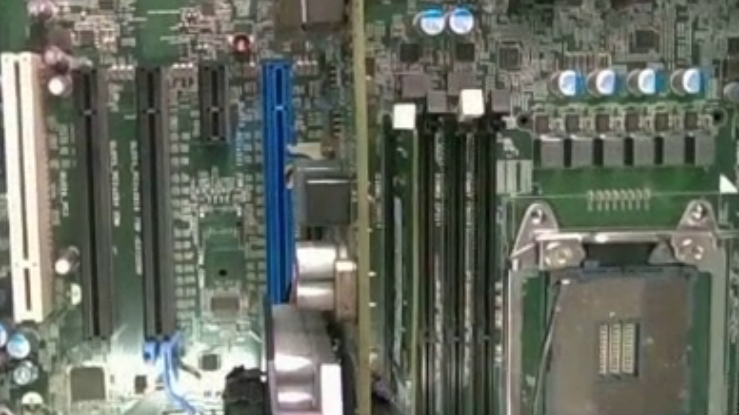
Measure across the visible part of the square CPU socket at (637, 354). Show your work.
Actual size ≈ 4.9 cm
Edges: (551, 351), (690, 357)
Size in pixels = √((690 − 551)² + (357 − 351)²) = 139 px
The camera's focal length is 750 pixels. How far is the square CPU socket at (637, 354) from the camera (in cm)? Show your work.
Depth = focal length × actual size ÷ size in pixels = 750 × 4.9 ÷ 139 = 26.4 cm
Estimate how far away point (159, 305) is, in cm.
25.1
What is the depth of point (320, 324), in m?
0.135
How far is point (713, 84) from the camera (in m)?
0.251
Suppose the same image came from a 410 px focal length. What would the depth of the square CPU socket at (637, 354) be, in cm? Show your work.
Depth = focal length × actual size ÷ size in pixels = 410 × 4.9 ÷ 139 = 14.5 cm
